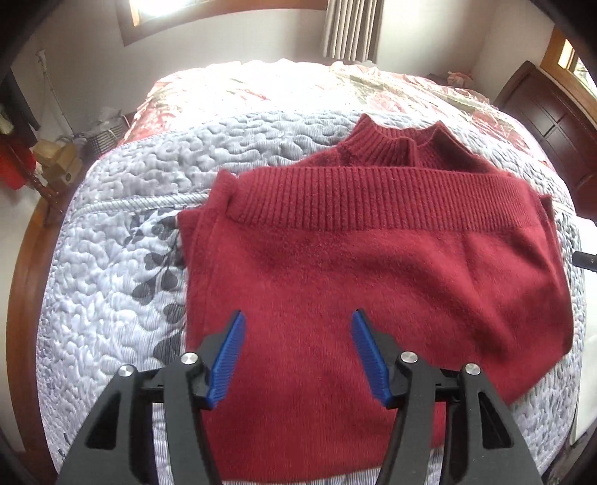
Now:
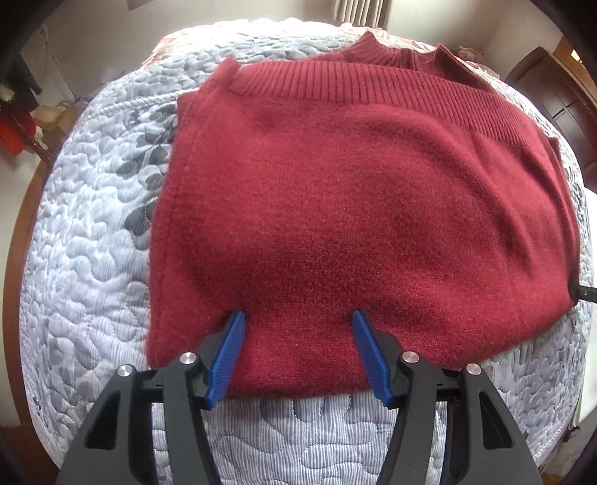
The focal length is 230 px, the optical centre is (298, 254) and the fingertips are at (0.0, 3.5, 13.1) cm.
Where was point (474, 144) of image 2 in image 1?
[465, 249]
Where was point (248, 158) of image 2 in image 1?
[257, 307]
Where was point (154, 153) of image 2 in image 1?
[164, 278]
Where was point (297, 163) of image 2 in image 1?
[300, 311]
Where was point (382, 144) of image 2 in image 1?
[374, 284]
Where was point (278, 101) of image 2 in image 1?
[278, 234]
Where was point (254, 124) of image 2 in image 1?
[257, 264]
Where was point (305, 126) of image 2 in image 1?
[305, 266]
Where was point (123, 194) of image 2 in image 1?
[144, 322]
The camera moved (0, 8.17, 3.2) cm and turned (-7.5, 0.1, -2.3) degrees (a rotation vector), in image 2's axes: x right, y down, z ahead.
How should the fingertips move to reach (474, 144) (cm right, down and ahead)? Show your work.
Match in image 1: (465, 249)
Lens distortion: too large to triangulate
Depth by eye ≈ 14.6 cm
Right of the camera ≈ 16.3 cm
Down from the camera ≈ -10.2 cm
Offset = (right, down, depth) − fingertips = (16.3, -10.2, 14.6) − (0.0, 3.5, 13.1) = (16.3, -13.7, 1.5) cm
Between the fingers? no
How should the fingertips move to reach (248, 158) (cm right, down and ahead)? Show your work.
Match in image 1: (257, 307)
Lens distortion: too large to triangulate
Depth by eye ≈ 13.8 cm
Right of the camera ≈ -3.2 cm
Down from the camera ≈ -6.2 cm
Offset = (right, down, depth) − fingertips = (-3.2, -6.2, 13.8) − (0.0, 3.5, 13.1) = (-3.2, -9.7, 0.7) cm
Between the fingers? no
